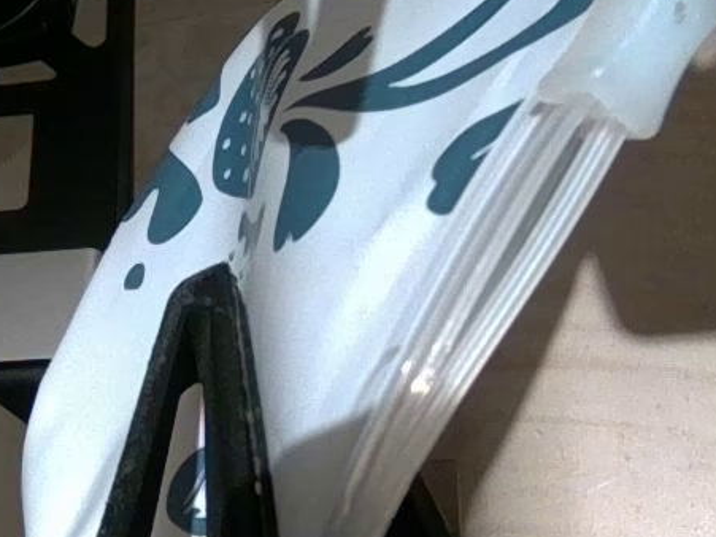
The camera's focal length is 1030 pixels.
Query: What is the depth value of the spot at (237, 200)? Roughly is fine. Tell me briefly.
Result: Estimated at 0.13 m.
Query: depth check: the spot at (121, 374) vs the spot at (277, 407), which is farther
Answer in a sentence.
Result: That would be the spot at (121, 374).
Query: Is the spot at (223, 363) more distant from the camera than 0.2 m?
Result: No
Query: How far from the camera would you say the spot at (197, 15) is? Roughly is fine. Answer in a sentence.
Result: The spot at (197, 15) sits about 0.49 m away.
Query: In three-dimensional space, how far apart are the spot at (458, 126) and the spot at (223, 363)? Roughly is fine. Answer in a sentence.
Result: They're about 0.03 m apart.
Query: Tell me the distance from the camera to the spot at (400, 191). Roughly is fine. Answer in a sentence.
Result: It's 0.09 m away.
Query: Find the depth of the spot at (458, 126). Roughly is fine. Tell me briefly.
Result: Looks like 0.09 m.
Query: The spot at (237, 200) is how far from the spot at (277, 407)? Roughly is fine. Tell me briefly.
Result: Roughly 0.05 m.
